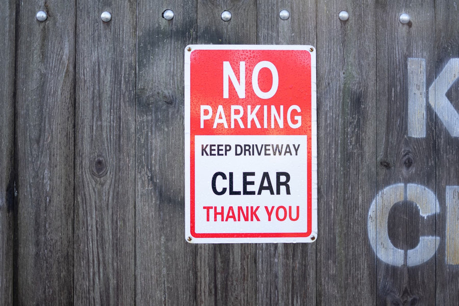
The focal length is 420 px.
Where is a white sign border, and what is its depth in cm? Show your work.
Location: (313, 145)
Endpoints: (248, 44), (253, 243)
Size in pixels = sqrt((253 - 248)^2 + (243 - 44)^2) = 199 px
Physical size: about 30.5 cm
Depth = focal length * physical size / size in pixels = 420 * 30.5 / 199 = 64.4 cm
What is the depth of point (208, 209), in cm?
63.5
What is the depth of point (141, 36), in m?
0.640
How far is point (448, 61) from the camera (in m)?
0.650
